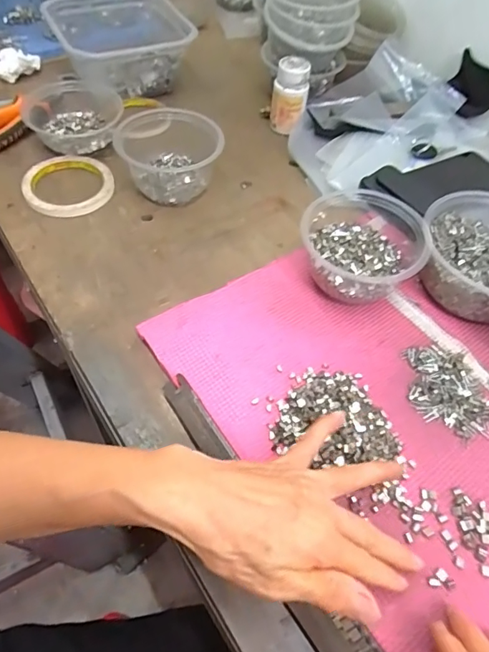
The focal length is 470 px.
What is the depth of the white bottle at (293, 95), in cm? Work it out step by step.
Opposite edges: (296, 56), (284, 135)
True span ≈ 10.3 cm
Span in the image = √((296 − 284)² + (135 − 56)²) = 80 px
Depth = focal length × true span ÷ span in the image = 470 × 10.3 ÷ 80 = 60.5 cm
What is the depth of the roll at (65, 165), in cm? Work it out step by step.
Opposite edges: (21, 186), (115, 186)
True span ≈ 10.7 cm
Span in the image = 115 − 21 = 94 px
Depth = focal length × true span ÷ span in the image = 470 × 10.7 ÷ 94 = 53.5 cm
